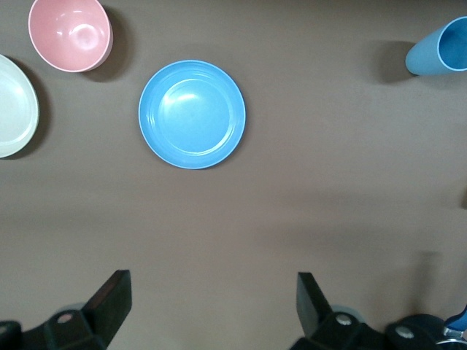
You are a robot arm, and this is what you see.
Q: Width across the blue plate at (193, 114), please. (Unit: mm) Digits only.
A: 201
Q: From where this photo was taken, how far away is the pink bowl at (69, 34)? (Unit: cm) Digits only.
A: 50.5
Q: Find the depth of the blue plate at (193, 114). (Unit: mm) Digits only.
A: 538
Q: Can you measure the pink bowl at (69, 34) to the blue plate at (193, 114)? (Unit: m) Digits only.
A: 0.261
